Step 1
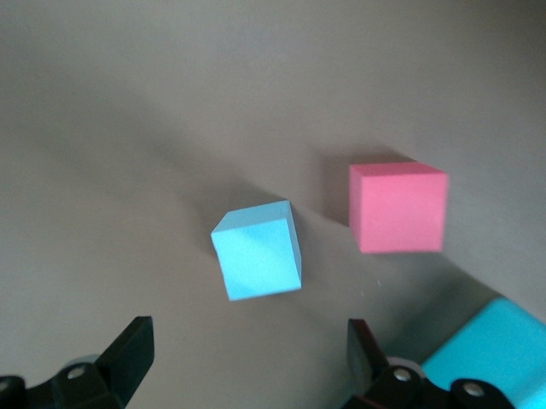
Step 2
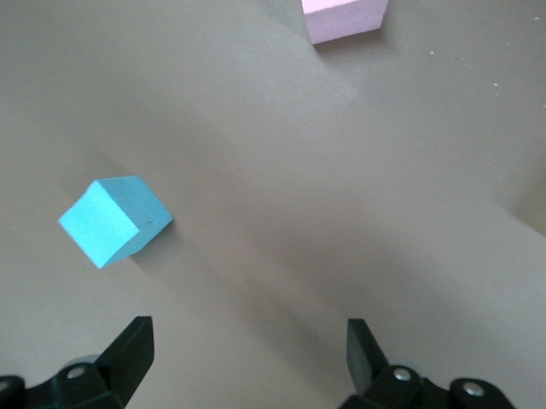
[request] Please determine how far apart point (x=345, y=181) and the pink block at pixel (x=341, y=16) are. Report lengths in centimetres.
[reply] 13.5
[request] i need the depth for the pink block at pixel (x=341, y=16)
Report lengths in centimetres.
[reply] 25.1
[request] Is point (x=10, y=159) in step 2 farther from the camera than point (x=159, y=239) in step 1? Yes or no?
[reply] Yes
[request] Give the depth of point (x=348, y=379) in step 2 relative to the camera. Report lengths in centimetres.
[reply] 33.6
